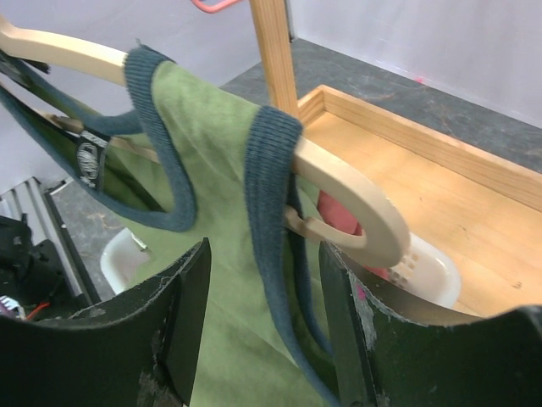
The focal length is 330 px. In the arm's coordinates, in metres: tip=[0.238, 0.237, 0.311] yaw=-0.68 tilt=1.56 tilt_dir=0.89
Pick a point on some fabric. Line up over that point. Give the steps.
Fabric: pixel (206, 133)
Where the gripper would land: (265, 250)
Gap right in the image ≈ -0.010 m
Gap up in the image ≈ 0.015 m
Image right, in the arm's axes = (cos(yaw), sin(yaw)) = (cos(-0.68), sin(-0.68)) = (0.778, -0.629)
Image up, in the arm's axes = (-sin(yaw), cos(yaw)) = (0.629, 0.778)
Move = gap right × image right + gap up × image up = -0.010 × (0.778, -0.629) + 0.015 × (0.629, 0.778) = (0.002, 0.018) m
Target = tip + move = (0.238, 0.237) + (0.002, 0.018) = (0.240, 0.255) m
Distance to move = √(0.002² + 0.018²) = 0.018 m
Already lined up (within 0.02 m)? 0.018 < 0.02, so yes
